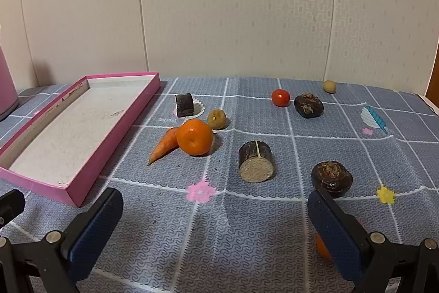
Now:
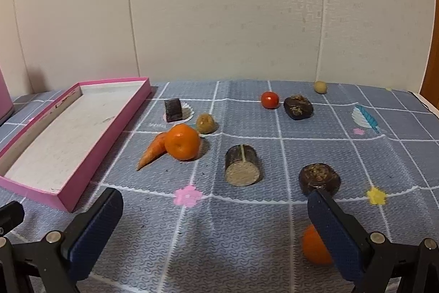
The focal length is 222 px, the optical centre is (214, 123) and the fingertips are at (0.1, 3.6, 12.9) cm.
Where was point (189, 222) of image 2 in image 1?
[203, 218]
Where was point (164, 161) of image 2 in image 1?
[176, 157]
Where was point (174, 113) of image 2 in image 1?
[185, 108]
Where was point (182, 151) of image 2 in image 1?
[195, 146]
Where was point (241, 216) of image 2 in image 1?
[255, 212]
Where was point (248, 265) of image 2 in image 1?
[263, 261]
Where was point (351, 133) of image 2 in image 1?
[360, 132]
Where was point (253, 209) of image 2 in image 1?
[267, 205]
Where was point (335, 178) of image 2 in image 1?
[347, 176]
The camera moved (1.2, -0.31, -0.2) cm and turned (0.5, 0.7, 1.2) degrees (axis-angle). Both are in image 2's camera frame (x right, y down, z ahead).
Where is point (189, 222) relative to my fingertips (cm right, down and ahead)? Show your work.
Same point in image 1: (203, 218)
Lens distortion: too large to triangulate
Depth by eye ≈ 18.5 cm
Right of the camera ≈ -2.3 cm
Down from the camera ≈ 8.8 cm
Offset = (right, down, depth) − fingertips = (-2.3, 8.8, 18.5) − (0.1, 3.6, 12.9) = (-2.4, 5.2, 5.6) cm
Would the fingertips close on that exact spot? no
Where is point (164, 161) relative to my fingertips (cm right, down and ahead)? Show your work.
Same point in image 1: (176, 157)
Lens distortion: small
Corrected for the turn = (176, 157) rotated by (-0.5, -0.7, -1.2) degrees = (174, 160)
Disparity in x = 174 − 164 = 10 px
Pixels from centre = 174 − 214 = -40 px
Depth = (focal length × move right − pixels from centre × move ahead) ÷ disparity = (222 × 1.2 − (-40) × (-0.2)) ÷ 10 = (266.4 − 8) ÷ 10 = 258.4 ÷ 10 = 25.8 cm
Right of the camera ≈ -6.0 cm
Down from the camera ≈ 4.6 cm
Offset = (right, down, depth) − fingertips = (-6.0, 4.6, 25.8) − (0.1, 3.6, 12.9) = (-6.1, 1.0, 12.9) cm
Would the fingertips close on that exact spot? no
